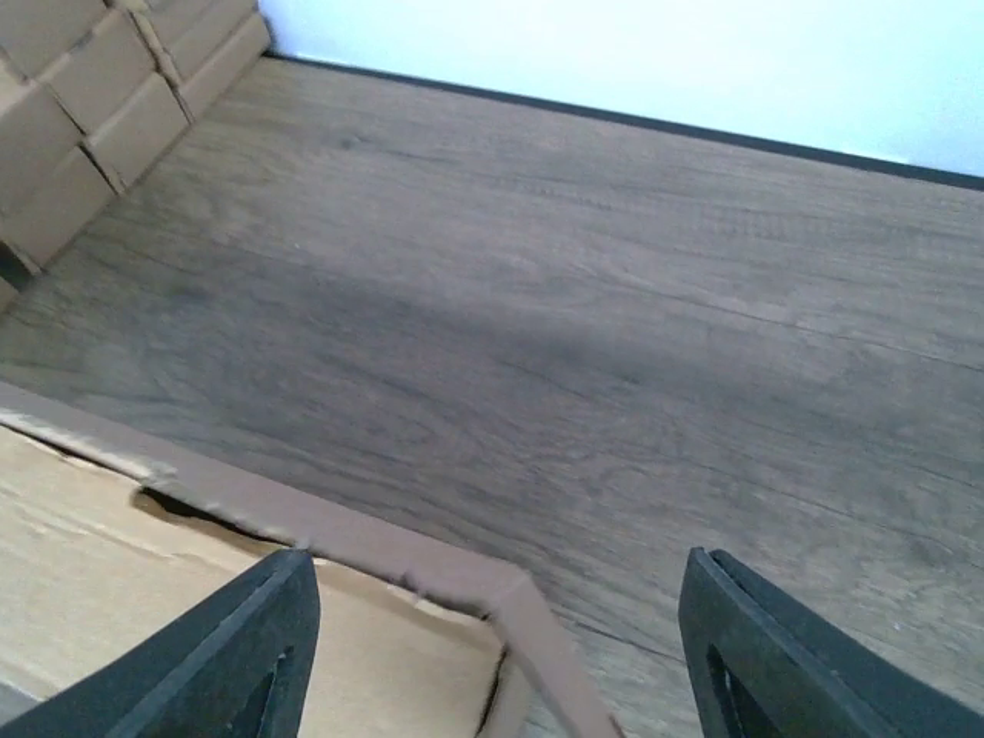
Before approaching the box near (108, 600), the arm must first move 11.1 centimeters left and 6.0 centimeters down.
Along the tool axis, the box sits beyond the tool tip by 5.2 centimeters.
